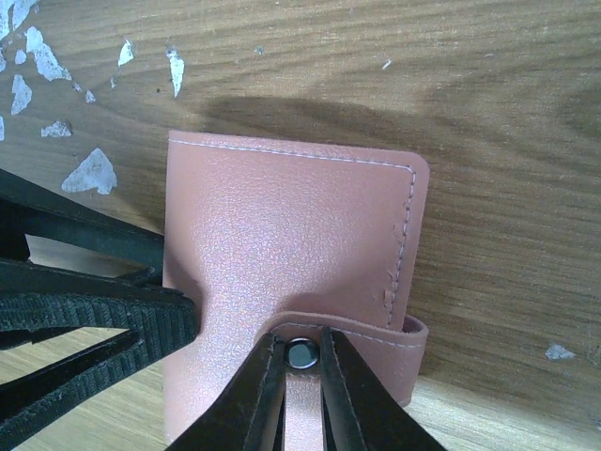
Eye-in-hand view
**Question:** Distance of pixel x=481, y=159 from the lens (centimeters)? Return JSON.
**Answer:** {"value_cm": 9.2}

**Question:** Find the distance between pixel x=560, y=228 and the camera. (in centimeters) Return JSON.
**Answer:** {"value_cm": 8.7}

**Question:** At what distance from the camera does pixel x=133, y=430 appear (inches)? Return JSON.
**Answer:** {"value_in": 6.6}

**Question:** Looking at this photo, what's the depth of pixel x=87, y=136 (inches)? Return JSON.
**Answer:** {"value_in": 5.8}

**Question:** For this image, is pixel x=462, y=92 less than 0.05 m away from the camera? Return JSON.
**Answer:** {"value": false}

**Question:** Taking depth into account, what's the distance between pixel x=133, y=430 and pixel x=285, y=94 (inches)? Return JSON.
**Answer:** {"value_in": 6.4}

